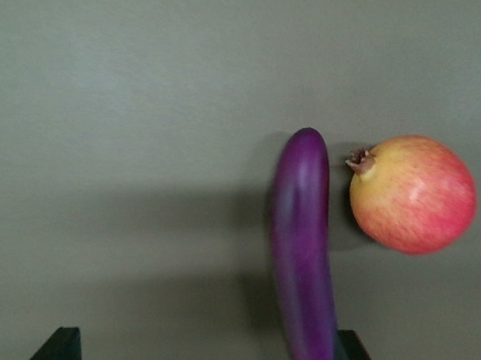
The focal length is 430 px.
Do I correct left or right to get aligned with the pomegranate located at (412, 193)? I'm going with right.
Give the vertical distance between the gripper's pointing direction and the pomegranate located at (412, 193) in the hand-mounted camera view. Roughly 4.3cm up.
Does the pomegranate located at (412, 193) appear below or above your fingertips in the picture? In the picture, the pomegranate located at (412, 193) is above the fingertips.
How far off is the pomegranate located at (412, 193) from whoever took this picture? Roughly 25.8cm.
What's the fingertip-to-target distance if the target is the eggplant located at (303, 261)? Close to 13.8cm.
